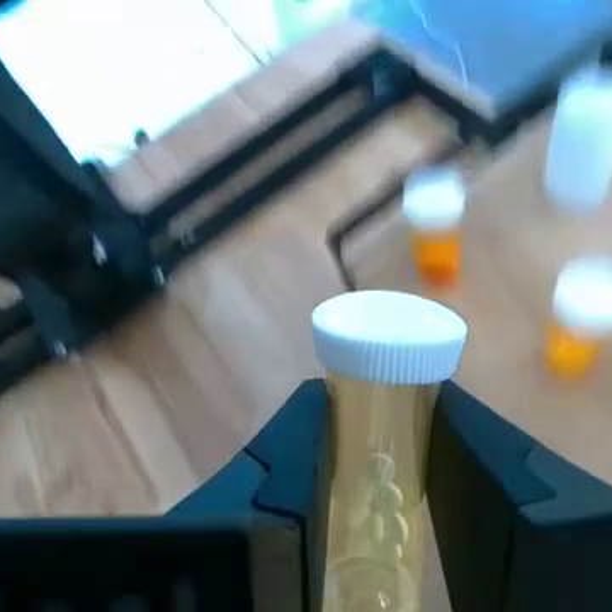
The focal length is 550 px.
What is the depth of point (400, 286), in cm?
29.3
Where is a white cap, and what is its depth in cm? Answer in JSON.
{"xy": [390, 337], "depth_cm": 8.9}
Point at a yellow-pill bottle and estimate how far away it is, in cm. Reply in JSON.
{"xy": [594, 288], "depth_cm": 20.6}
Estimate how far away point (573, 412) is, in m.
0.244
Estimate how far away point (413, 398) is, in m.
0.090
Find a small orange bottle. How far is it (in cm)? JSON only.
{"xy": [436, 194], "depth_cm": 24.3}
